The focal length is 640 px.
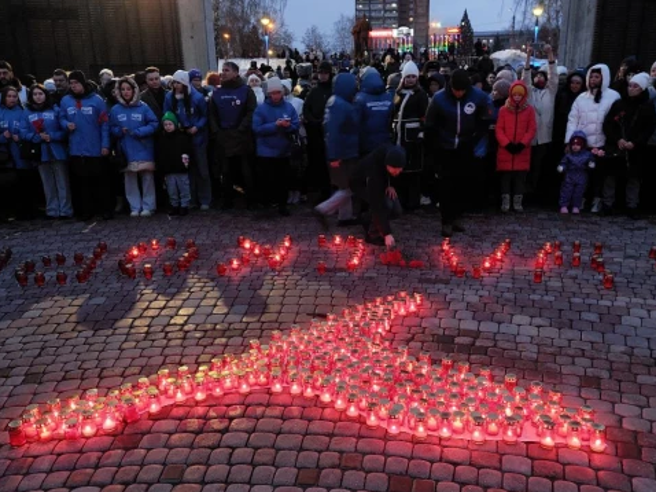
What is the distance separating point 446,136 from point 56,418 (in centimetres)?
618

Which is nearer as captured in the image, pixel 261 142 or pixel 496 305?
pixel 496 305

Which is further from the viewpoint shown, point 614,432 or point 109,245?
point 109,245

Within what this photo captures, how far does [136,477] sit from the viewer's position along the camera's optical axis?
3.96 m

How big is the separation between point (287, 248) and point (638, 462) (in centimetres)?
533

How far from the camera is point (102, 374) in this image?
5.30m

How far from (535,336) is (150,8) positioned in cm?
1525

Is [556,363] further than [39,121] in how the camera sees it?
No

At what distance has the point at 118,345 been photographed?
5825mm

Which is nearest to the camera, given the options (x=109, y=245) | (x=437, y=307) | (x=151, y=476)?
(x=151, y=476)

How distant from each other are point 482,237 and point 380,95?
2442 millimetres

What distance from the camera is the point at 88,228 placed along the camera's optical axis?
32.5 ft

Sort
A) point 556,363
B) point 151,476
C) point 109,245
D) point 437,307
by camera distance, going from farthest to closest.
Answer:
point 109,245 > point 437,307 > point 556,363 > point 151,476

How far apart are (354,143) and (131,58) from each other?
10999mm

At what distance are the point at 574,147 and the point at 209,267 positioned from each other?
5.67 metres

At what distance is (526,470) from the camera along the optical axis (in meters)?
3.89

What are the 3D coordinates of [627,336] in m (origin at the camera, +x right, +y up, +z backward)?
(2.71, -0.81, -5.73)

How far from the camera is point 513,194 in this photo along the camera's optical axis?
10253 mm

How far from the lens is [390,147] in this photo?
7815 millimetres

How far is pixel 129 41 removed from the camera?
17.5 meters

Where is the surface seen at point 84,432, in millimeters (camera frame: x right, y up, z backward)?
(-1712, -1307, -4438)

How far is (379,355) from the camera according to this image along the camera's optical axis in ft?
17.5

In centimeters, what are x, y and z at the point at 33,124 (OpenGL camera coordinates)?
(-453, 186, -993)
